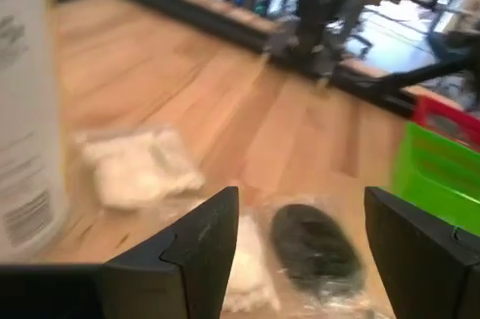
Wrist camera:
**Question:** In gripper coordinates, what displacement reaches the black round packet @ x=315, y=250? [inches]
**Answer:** The hand-frame displacement from the fingertips to the black round packet @ x=315, y=250 is 0.9 in right, 5.0 in down and 5.3 in forward.

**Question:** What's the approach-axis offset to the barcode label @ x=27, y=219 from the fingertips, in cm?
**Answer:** Approximately 6.2 cm.

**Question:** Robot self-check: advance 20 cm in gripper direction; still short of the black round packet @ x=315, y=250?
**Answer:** nope

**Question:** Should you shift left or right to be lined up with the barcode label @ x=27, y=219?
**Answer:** Looks like left.

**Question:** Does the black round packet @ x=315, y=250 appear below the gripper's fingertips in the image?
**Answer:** Yep.

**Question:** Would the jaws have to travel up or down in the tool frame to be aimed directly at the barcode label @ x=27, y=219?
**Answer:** For pointing at the barcode label @ x=27, y=219, the required vertical shift in the tool frame is down.

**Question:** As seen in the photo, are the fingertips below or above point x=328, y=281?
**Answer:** The fingertips appear above point x=328, y=281 in the photo.

